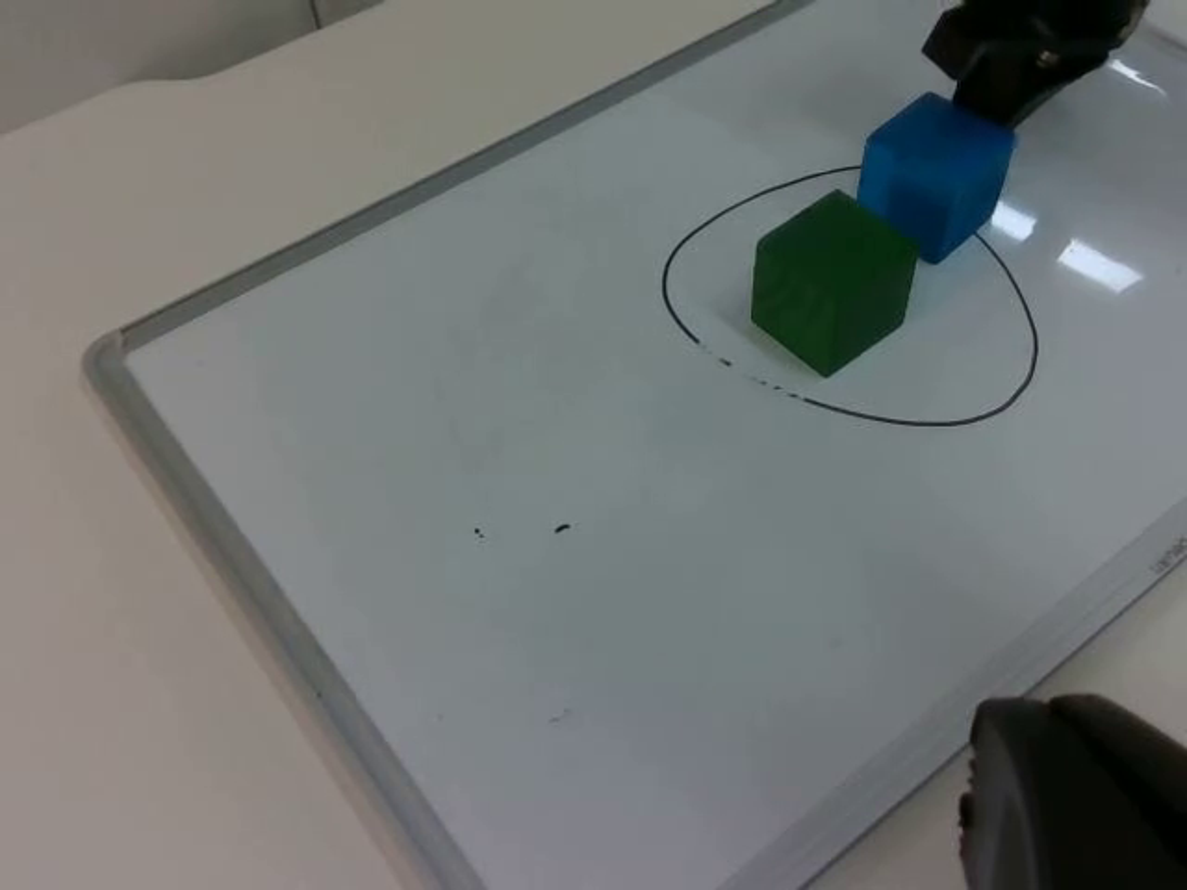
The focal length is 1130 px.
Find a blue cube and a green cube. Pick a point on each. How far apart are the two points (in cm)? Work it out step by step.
Blue cube: pixel (937, 169), depth ≈ 50.5 cm
Green cube: pixel (833, 284), depth ≈ 47.0 cm
Offset across the image ≈ 7.7 cm
Depth offset = 50.5 − 47.0 = 3.5 cm
Straight-line distance = √(offset across the image² + depth offset²) = √(7.7² + 3.5²) = 8.5 cm
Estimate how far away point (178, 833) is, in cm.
39.7
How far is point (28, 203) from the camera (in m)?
0.62
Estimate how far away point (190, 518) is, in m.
0.48
